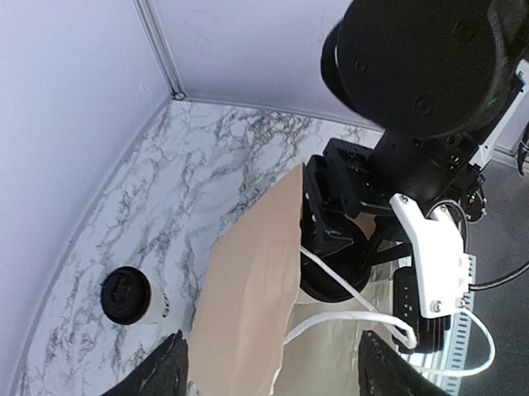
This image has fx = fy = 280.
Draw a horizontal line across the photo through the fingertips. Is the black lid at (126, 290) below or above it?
above

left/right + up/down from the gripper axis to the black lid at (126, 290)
left: 20.6 centimetres, down: 17.1 centimetres

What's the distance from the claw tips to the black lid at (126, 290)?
33.6 centimetres

